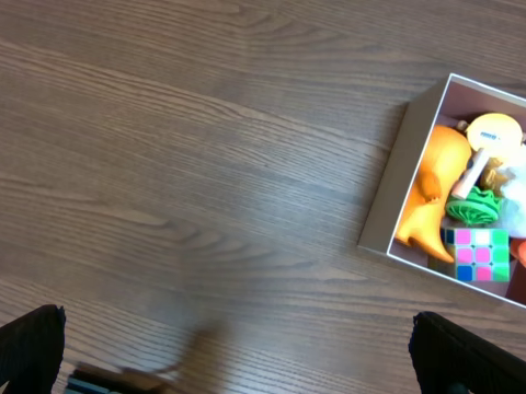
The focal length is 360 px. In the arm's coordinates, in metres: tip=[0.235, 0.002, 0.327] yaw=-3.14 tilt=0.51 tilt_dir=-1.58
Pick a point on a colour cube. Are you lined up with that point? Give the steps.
Colour cube: at (476, 245)
Spot straight below the gripper: (238, 240)
Offset right in the image ≈ 0.250 m
Offset up in the image ≈ 0.001 m
Image right, in the arm's axes = (cos(yaw), sin(yaw)) = (cos(-3.14), sin(-3.14)) = (-1.000, -0.002)
Image up, in the arm's axes = (-sin(yaw), cos(yaw)) = (0.002, -1.000)
Move = offset right × image right + offset up × image up = 0.250 × (-1.000, -0.002) + 0.001 × (0.002, -1.000) = (-0.250, -0.002) m
Goal = tip + move = (0.235, 0.002) + (-0.250, -0.002) = (-0.015, 0.000) m
Length of the move = √((-0.250)² + (-0.002)²) = 0.250 m
Lined up (within 0.02 m)? 0.250 ≥ 0.02, so no
